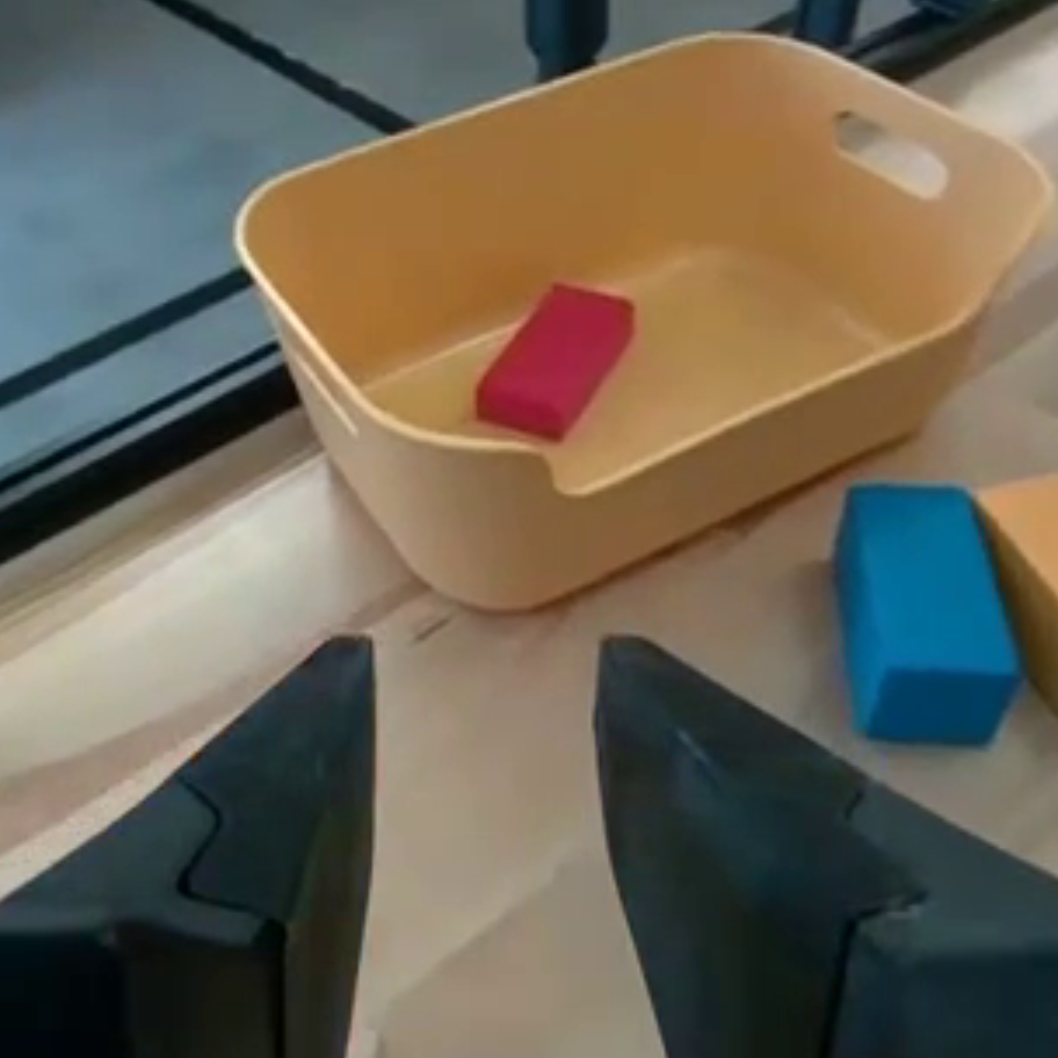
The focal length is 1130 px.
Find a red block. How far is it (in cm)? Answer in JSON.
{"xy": [544, 377], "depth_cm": 36.2}
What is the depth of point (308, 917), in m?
0.063
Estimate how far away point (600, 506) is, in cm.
28.2
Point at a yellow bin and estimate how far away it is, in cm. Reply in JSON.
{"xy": [659, 179], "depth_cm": 39.7}
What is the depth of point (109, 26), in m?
3.001
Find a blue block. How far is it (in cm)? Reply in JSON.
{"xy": [930, 659], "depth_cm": 25.5}
